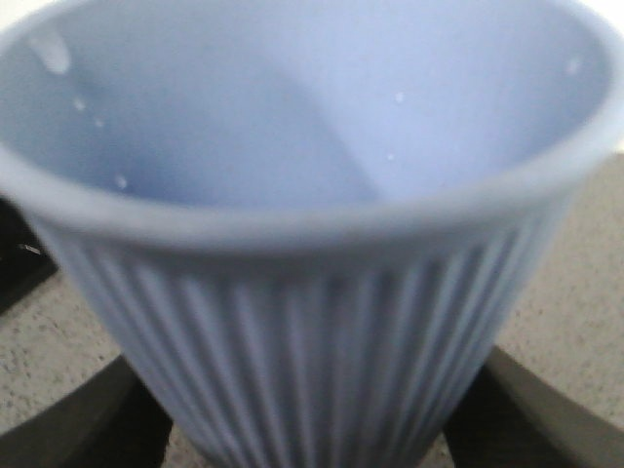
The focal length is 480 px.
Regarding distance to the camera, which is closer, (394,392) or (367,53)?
(394,392)

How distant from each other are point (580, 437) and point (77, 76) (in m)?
0.096

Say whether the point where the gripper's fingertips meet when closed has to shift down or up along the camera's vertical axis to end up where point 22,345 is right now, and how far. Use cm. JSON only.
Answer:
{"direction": "down", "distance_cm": 2.2}

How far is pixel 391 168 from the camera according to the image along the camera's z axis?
11.5 centimetres

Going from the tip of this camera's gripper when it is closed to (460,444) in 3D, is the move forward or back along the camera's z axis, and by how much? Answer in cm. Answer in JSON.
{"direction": "back", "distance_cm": 2.4}

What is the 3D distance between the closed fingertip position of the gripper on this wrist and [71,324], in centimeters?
15.8

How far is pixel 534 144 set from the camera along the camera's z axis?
7.4 centimetres

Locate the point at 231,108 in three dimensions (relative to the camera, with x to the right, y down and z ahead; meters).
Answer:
(-0.019, -0.025, 0.105)

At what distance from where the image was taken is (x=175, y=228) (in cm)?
4.2

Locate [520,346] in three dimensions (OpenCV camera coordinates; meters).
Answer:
(0.090, 0.054, 0.210)

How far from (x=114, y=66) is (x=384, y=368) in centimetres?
6.9

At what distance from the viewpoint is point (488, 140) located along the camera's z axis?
0.087 meters

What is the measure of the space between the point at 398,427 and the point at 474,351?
0.017 metres

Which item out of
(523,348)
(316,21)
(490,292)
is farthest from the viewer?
(523,348)

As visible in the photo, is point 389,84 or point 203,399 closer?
point 203,399

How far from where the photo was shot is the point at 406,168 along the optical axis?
11.1 cm

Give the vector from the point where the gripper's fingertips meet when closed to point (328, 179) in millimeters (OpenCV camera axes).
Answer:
(3, -43, 5)

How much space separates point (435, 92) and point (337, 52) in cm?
2.3

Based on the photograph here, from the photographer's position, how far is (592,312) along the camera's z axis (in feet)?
0.742

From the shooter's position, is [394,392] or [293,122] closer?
[394,392]

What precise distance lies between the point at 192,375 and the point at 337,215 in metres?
0.035

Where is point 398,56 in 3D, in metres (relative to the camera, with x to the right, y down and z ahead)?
(0.017, -0.035, 0.101)

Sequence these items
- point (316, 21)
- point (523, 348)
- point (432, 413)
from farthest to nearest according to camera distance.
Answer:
point (523, 348) > point (316, 21) > point (432, 413)

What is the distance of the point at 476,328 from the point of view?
0.213 feet

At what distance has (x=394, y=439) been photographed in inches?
3.09

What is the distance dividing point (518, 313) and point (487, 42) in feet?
0.565

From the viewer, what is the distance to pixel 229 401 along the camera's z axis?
6.7cm
